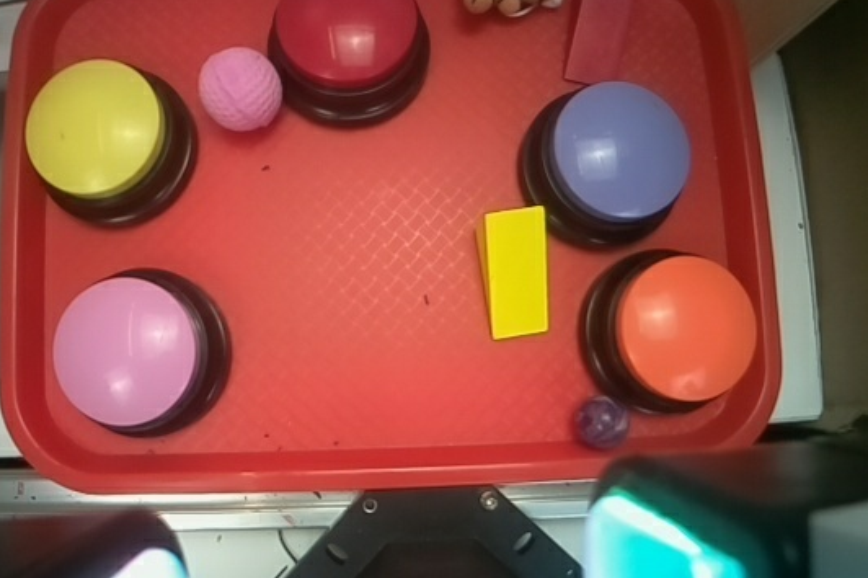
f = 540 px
Q: Check whether the width of the pink dimpled ball is under 8 cm.
[A] No [B] Yes
A: [B]
Q: How far do you reckon the light-pink dome button at (134, 351) is from the red dome button at (348, 30)?
[A] 36.7 cm [B] 13.2 cm [C] 26.1 cm [D] 18.5 cm
A: [D]
Q: At what distance from the camera does the red dome button at (348, 30) appear?
[A] 55.2 cm [B] 12.0 cm [C] 25.8 cm
A: [C]
